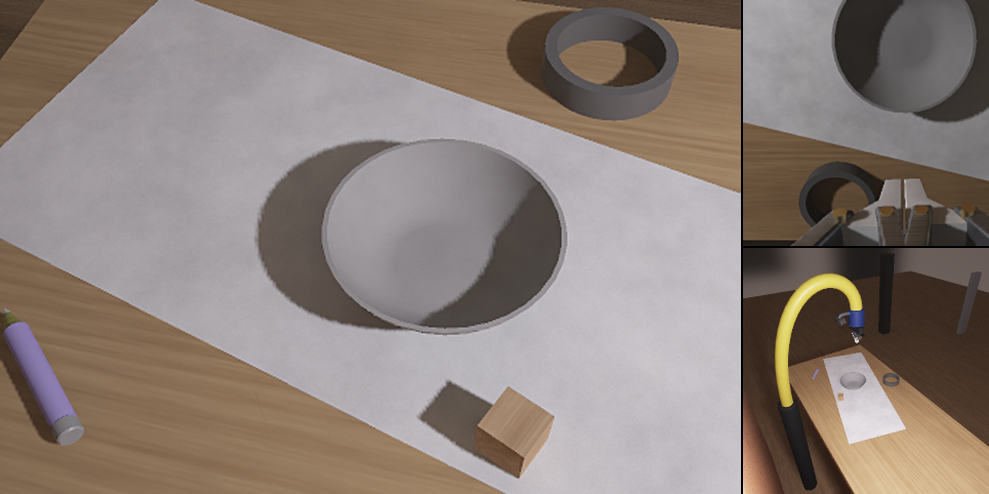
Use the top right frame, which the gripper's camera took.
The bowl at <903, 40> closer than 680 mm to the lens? Yes.
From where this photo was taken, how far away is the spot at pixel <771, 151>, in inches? About 16.8 in.
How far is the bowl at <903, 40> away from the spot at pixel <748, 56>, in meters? About 0.174 m.
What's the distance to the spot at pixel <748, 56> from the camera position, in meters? About 0.388 m.
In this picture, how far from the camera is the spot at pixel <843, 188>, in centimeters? About 43.5 cm.
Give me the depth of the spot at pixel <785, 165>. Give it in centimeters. About 43.2 cm.
